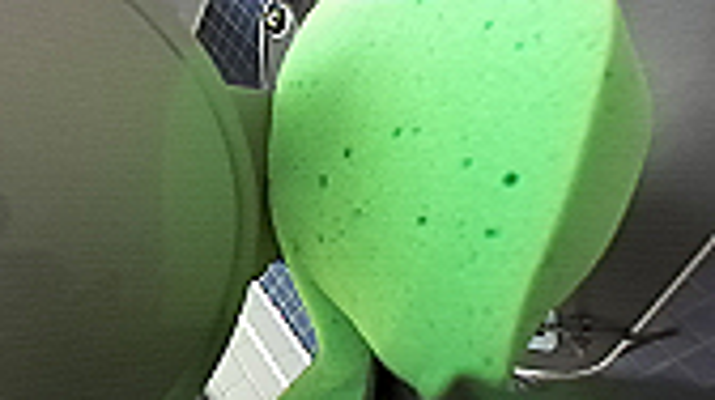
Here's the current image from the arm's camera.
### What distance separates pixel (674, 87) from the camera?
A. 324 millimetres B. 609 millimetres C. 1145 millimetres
A.

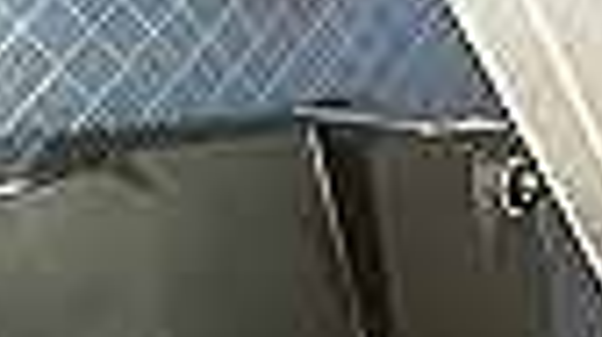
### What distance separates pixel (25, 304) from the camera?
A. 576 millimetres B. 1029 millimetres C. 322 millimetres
C.

